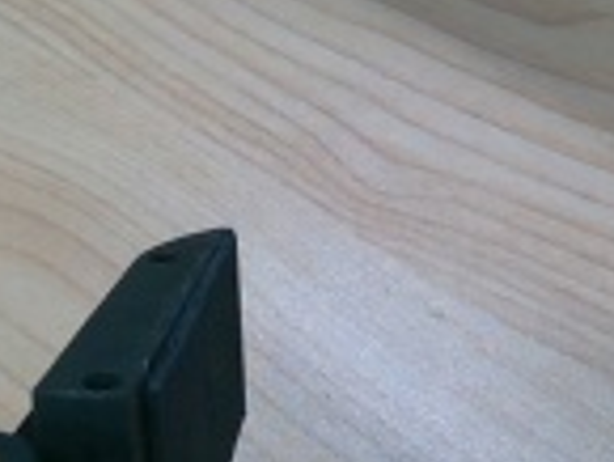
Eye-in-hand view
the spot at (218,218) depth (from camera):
16.6 cm
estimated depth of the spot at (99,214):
16.9 cm
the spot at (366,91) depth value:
18.7 cm
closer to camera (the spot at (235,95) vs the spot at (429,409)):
the spot at (429,409)
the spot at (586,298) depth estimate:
15.0 cm
